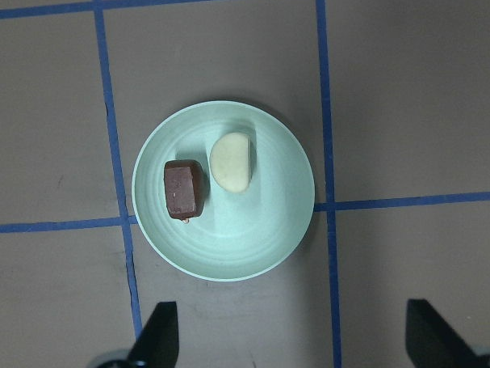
Q1. How much farther forward along the gripper's axis is the pale green plate at (245, 234) than the fingertips? A rough figure will do.
A1. Around 11 in forward.

Q2. Which way is the pale green plate at (245, 234) from the gripper, left or right?
A2. That's left.

